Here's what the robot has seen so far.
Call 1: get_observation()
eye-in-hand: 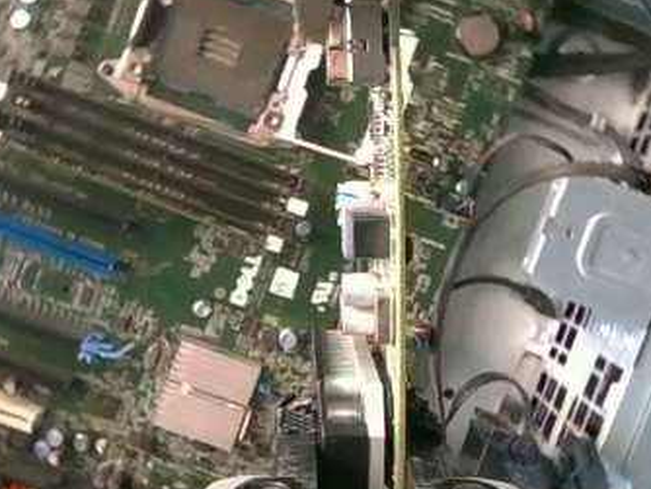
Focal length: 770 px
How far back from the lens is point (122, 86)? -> 0.364 m
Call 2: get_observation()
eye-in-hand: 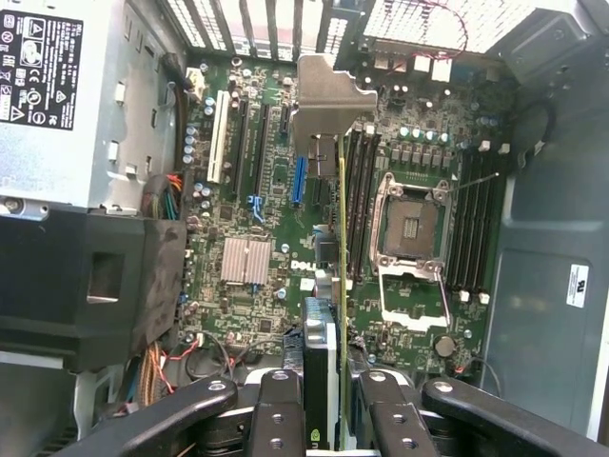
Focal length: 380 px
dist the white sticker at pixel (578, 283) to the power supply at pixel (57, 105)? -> 0.364 m
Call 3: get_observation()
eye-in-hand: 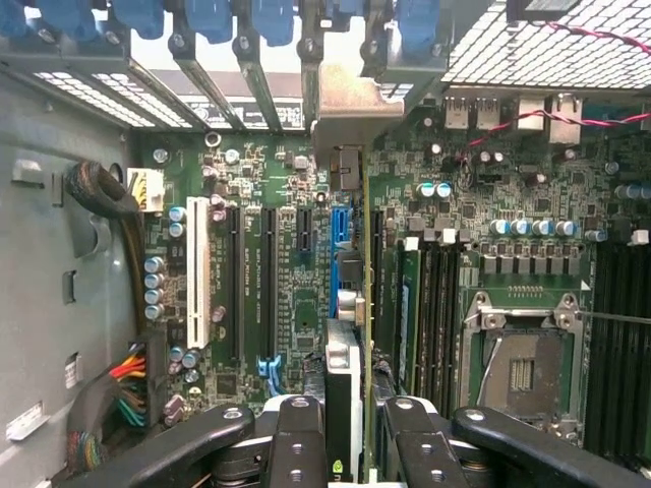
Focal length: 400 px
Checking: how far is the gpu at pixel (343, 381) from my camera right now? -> 0.122 m
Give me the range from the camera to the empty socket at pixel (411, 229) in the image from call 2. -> 0.372 m
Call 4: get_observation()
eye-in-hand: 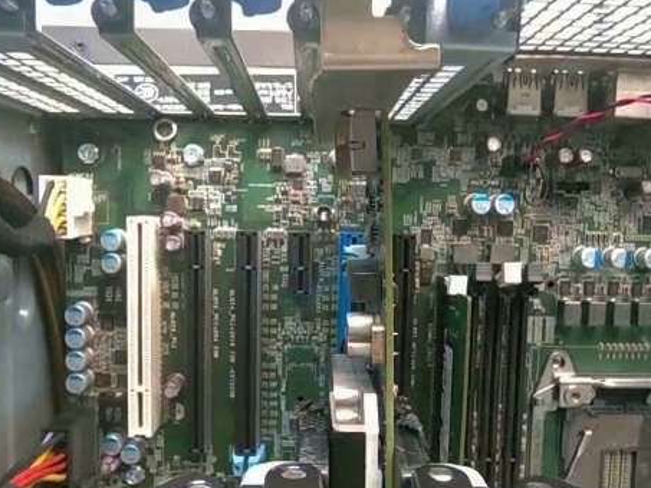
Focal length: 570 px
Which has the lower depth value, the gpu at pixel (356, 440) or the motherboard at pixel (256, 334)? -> the gpu
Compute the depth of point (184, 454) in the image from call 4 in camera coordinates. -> 0.232 m
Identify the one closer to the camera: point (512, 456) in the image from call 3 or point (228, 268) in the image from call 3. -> point (512, 456) in the image from call 3
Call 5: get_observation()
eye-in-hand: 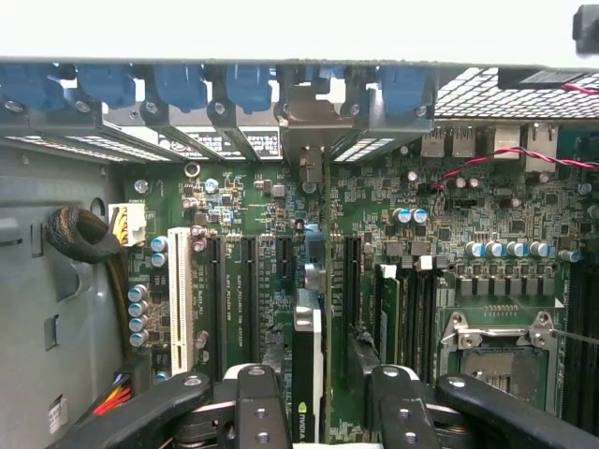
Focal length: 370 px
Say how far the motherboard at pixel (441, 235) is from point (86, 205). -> 0.201 m
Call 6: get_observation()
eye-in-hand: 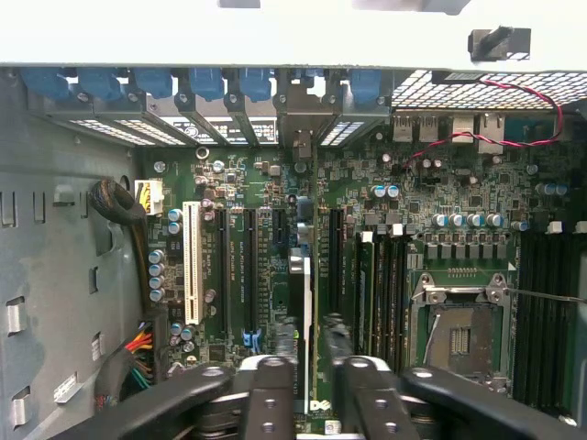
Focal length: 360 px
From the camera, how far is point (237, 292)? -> 0.264 m
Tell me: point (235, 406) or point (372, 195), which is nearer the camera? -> point (235, 406)
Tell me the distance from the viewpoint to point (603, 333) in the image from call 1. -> 0.341 m
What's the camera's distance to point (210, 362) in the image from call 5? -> 0.227 m
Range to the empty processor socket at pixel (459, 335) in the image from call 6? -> 0.270 m
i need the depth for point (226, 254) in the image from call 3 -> 0.234 m
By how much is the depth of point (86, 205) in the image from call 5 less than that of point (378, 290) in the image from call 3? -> 0.050 m
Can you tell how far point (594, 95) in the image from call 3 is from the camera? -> 0.207 m
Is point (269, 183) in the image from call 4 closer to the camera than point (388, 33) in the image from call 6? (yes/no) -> no
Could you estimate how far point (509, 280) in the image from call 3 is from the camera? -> 0.244 m
